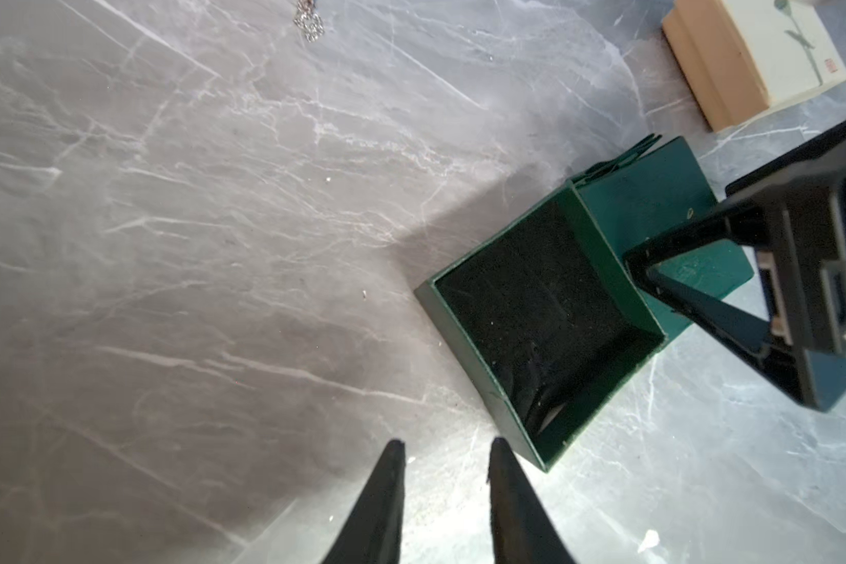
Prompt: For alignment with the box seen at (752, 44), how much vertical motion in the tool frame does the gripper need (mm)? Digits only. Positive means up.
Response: 103

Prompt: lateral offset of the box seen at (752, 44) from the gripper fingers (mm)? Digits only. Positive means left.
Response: -179

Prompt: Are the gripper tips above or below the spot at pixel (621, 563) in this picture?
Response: Above.

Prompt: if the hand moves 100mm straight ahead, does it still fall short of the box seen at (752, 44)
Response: Yes.

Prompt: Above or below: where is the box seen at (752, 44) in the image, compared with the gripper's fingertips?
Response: Above.

